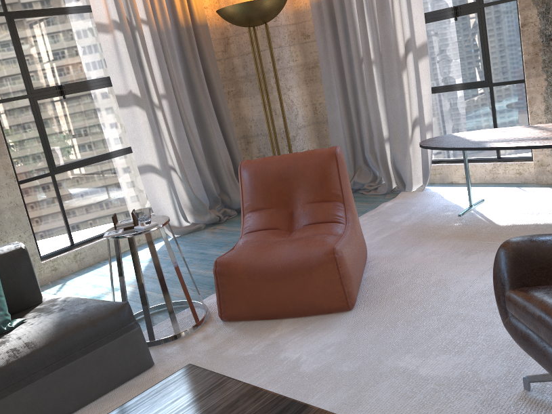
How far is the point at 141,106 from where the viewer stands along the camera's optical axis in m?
5.13

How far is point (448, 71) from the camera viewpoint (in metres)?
5.08

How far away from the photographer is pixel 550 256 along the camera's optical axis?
2.07 metres

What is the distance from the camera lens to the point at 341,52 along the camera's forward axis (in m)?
5.53

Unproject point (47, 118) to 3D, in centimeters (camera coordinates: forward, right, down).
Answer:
(480, -182, -71)

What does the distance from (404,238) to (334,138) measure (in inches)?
76.0

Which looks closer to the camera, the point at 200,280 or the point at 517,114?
the point at 200,280

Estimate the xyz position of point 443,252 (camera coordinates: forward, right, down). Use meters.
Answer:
(3.67, 1.03, 0.28)

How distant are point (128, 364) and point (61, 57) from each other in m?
2.99

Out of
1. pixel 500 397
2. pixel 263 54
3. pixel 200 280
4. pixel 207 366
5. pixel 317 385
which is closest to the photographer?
pixel 500 397

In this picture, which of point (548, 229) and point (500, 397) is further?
point (548, 229)

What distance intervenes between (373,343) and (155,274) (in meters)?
2.14

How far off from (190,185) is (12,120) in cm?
156

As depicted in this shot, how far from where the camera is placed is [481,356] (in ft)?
8.06

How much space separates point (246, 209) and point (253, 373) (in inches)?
50.6

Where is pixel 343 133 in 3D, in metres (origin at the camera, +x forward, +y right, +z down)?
(5.67, 0.63, -0.70)

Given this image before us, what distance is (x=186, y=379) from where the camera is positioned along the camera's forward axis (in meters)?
2.11

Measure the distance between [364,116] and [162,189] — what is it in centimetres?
191

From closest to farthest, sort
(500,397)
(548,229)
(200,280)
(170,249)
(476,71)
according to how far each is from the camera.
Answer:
(500,397) → (170,249) → (548,229) → (200,280) → (476,71)

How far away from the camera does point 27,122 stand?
4.69 m

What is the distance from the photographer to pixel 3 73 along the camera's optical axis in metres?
4.55

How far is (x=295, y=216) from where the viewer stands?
366 cm

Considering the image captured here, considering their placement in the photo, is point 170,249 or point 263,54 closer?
point 170,249
